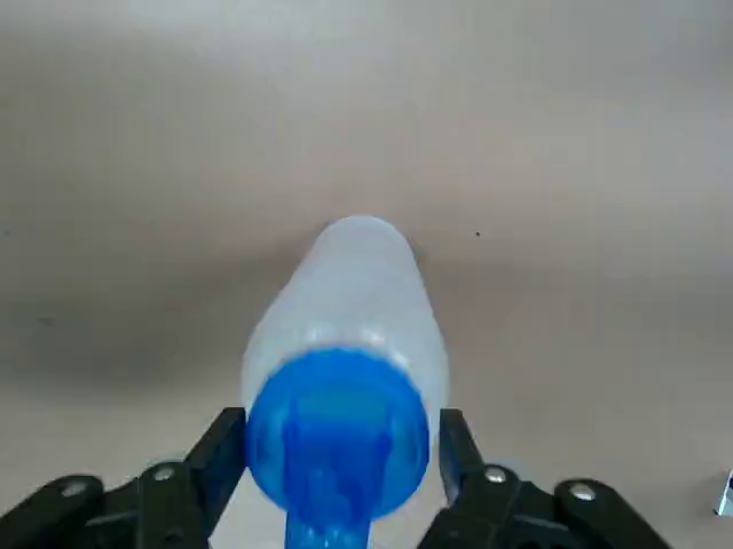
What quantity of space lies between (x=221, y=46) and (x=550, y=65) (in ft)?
0.81

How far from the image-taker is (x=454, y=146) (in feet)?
1.14

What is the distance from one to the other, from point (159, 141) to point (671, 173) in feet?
1.33

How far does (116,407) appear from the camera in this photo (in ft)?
1.39

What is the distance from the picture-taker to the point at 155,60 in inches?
13.17

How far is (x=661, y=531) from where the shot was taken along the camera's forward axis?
446mm

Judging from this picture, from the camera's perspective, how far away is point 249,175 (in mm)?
358

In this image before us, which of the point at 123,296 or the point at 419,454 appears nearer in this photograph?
the point at 419,454

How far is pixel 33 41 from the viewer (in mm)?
333

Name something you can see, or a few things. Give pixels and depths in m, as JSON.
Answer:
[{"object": "blue cap", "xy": [338, 440], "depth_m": 0.119}]

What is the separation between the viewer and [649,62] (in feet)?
1.07

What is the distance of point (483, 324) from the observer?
38.9 cm

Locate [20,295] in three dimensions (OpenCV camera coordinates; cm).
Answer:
(-31.0, 1.3, 39.2)

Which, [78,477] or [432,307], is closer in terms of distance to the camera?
[78,477]

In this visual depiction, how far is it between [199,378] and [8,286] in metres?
0.18

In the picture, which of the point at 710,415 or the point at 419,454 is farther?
the point at 710,415

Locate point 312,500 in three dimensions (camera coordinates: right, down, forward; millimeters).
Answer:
(-15, 58, 116)

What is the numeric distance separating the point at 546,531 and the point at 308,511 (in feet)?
0.19
